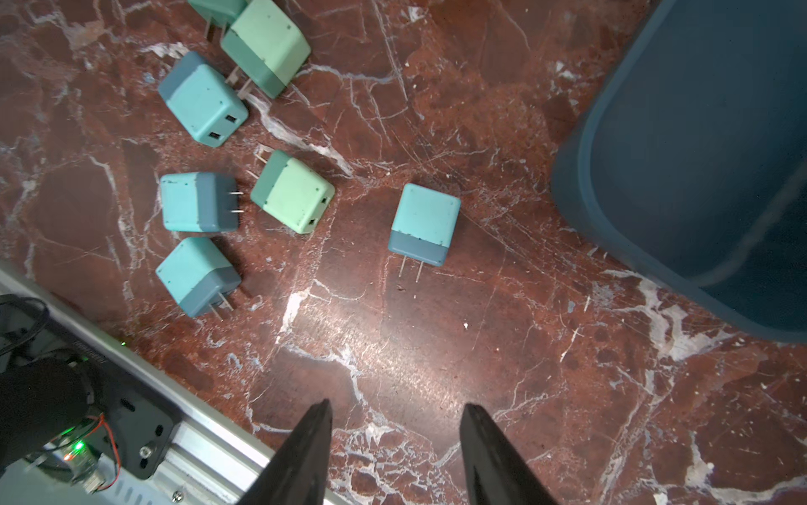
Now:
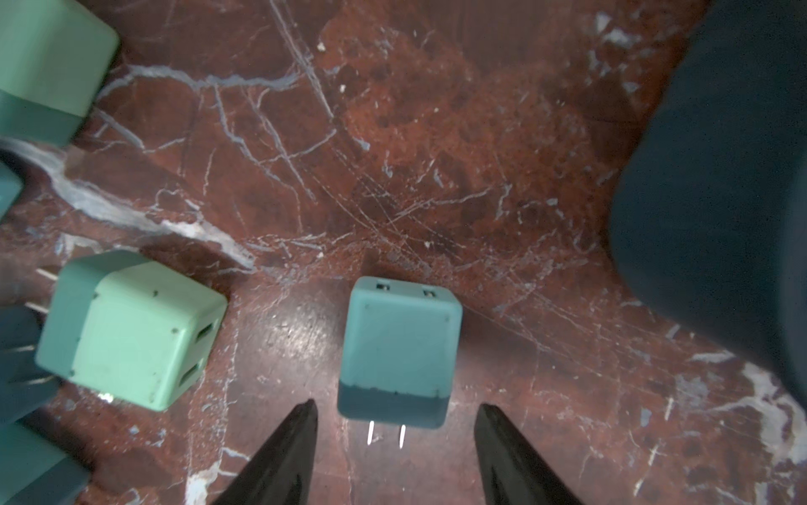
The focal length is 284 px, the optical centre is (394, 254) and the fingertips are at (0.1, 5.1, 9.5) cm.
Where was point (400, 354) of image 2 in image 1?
[425, 218]
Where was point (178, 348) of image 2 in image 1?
[315, 200]
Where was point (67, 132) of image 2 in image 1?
[277, 92]
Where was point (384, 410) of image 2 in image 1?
[412, 246]
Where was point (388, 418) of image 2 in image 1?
[414, 252]
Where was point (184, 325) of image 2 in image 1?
[321, 187]
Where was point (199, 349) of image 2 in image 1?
[320, 209]
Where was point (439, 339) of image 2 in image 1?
[446, 213]
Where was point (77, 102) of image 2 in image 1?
[287, 78]
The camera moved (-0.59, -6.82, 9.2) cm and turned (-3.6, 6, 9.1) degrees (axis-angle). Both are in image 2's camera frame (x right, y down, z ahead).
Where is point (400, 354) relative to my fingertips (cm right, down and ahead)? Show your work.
Same point in image 1: (425, 218)
Lens distortion: small
With the camera's turn undone = (425, 218) rotated by (3.6, -6, -9.1) degrees = (388, 198)
Shift in y = 198 - 354 = -156 px
Pixels from centre = 198 - 254 = -56 px
Depth = (focal length × move down - pixels from centre × move ahead) / shift = (284 × (-6.82) - (-56) × 9.2) / (-156) = (-1936.88 - (-515.2)) / (-156) = -1421.68 / (-156) = 9.1 cm
Right of the camera ≈ 0.2 cm
Down from the camera ≈ 3.0 cm
From the fingertips = (right, down, depth) - fingertips = (0.2, 3.0, 9.1) - (0.1, 5.1, 9.5) = (0.1, -2.1, -0.4) cm
If I closed now, would that point be between the fingertips? no
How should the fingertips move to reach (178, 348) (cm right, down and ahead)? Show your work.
Same point in image 1: (315, 200)
Lens distortion: small, but non-square pixels can throw off triangulation
Depth ≈ 9.9 cm
Right of the camera ≈ -7.5 cm
Down from the camera ≈ 3.1 cm
From the fingertips = (right, down, depth) - fingertips = (-7.5, 3.1, 9.9) - (0.1, 5.1, 9.5) = (-7.6, -2.0, 0.4) cm
If I closed now, would that point be between the fingertips? no
